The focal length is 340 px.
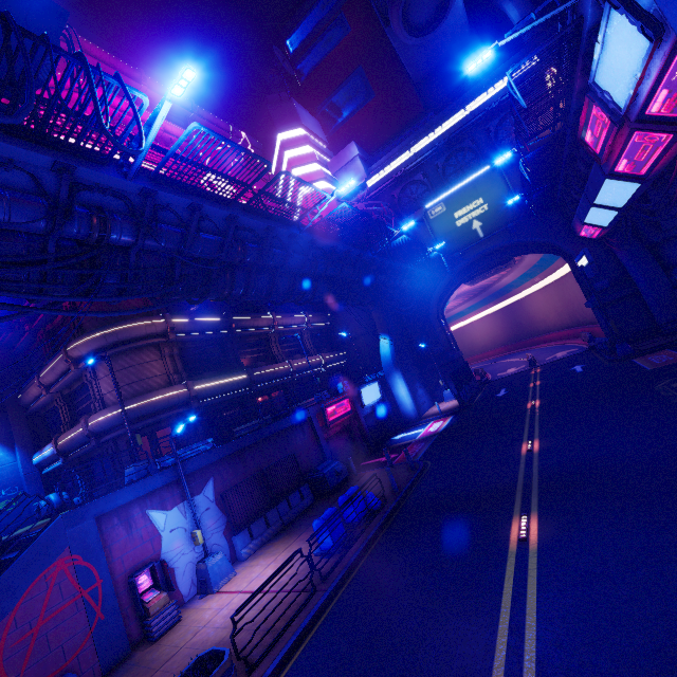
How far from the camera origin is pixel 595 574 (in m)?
6.67

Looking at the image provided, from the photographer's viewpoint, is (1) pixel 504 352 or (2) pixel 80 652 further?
(1) pixel 504 352

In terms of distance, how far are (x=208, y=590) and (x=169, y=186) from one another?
1371 cm

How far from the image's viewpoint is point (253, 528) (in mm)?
14820

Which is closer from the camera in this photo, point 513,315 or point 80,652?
point 80,652

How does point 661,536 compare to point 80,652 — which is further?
point 80,652

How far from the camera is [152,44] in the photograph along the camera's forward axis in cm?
5519

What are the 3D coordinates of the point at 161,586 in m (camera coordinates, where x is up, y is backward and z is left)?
(-8.32, -11.36, 5.95)

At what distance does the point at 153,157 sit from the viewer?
83.9ft

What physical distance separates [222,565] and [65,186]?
1313 centimetres

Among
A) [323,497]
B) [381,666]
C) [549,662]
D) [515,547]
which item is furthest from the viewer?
[323,497]

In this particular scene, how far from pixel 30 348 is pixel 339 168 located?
34.9 meters

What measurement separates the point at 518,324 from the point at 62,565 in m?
60.0

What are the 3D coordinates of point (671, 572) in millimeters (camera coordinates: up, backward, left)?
(-4199, -6066, -5962)

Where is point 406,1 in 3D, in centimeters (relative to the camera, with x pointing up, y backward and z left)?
(2936, -2950, -595)

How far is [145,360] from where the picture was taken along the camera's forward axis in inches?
829

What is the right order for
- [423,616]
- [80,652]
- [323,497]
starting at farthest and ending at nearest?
[323,497]
[80,652]
[423,616]

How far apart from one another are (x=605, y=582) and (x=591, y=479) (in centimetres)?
437

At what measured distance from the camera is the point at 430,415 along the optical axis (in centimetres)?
2961

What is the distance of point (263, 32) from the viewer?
57.5m

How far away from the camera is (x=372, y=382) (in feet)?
93.7

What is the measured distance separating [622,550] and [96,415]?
76.6ft

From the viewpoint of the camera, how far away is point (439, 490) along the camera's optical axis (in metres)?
13.6
